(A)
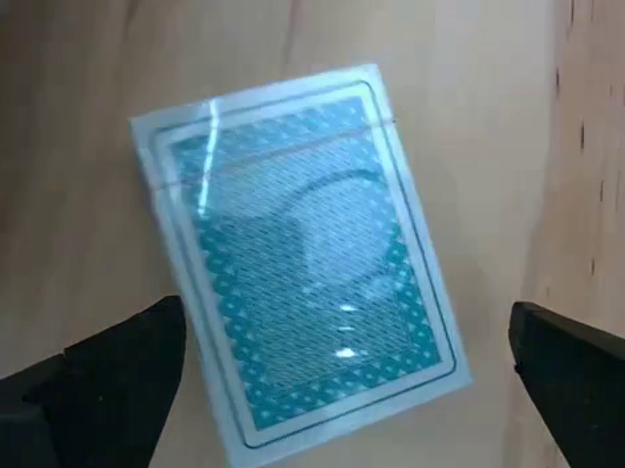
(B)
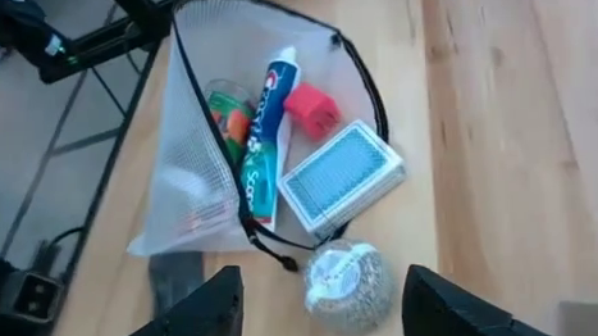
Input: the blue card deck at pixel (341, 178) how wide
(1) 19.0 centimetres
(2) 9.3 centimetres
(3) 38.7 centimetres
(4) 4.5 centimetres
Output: 2
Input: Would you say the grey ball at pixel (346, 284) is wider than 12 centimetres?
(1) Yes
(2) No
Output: 2
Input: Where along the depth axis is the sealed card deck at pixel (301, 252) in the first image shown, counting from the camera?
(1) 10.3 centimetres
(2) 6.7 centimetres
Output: 1
